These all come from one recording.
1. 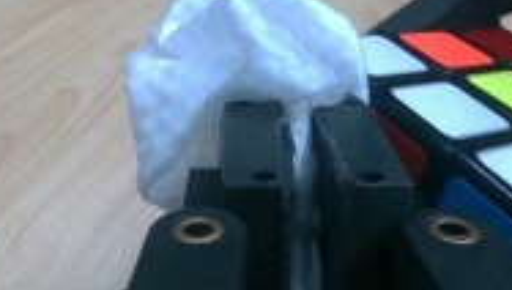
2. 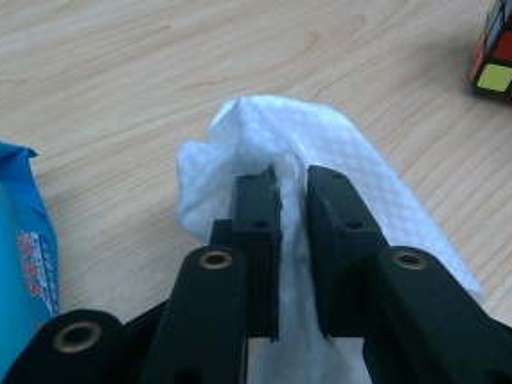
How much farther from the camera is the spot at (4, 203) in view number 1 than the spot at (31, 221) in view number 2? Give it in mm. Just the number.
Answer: 103
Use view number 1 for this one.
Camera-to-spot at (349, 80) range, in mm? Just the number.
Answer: 96
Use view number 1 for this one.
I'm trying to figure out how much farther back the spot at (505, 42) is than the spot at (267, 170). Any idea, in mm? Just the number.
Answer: 54
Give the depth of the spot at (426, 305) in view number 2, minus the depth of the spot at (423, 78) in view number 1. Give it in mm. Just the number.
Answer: -58
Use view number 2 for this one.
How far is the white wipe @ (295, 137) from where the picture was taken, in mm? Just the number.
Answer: 98
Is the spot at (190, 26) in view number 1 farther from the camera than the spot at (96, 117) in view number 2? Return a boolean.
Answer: False
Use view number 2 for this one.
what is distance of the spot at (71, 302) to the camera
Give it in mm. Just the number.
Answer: 141
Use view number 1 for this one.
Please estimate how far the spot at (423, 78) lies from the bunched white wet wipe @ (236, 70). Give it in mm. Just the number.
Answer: 43
